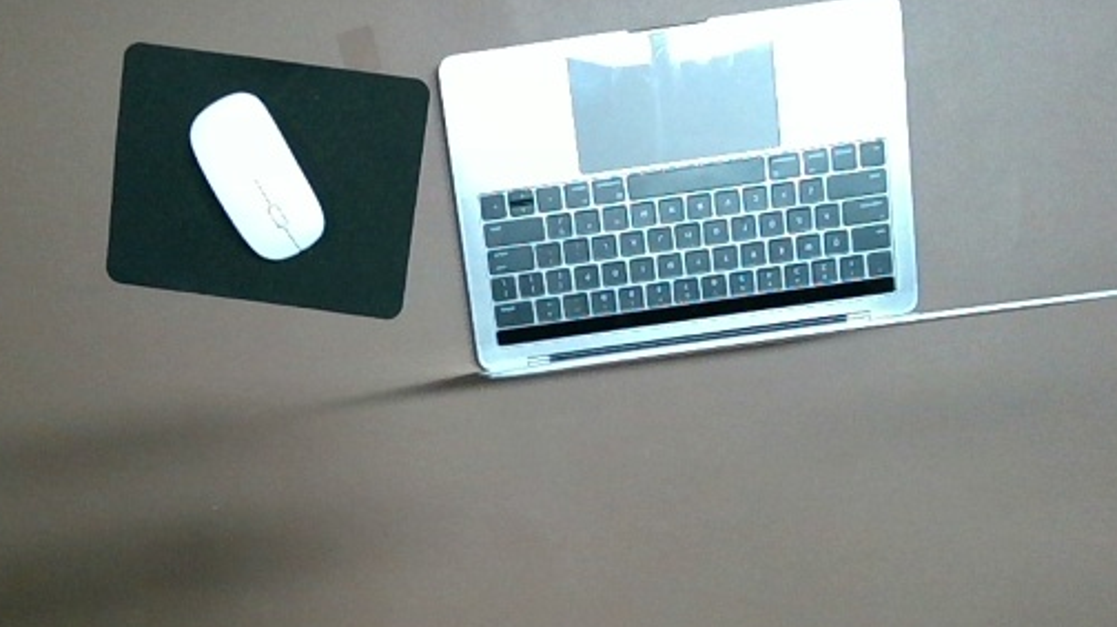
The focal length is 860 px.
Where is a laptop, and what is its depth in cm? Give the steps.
Position in the image: (685, 189)
Edge pixels: (459, 219), (909, 156)
Size in pixels = sqrt((909 - 459)^2 + (219 - 156)^2) = 454 px
Physical size ≈ 30.1 cm
Depth = focal length * physical size / size in pixels = 860 * 30.1 / 454 = 57.0 cm
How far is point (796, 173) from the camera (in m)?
0.57
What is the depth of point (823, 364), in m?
0.59
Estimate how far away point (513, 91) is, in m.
0.56
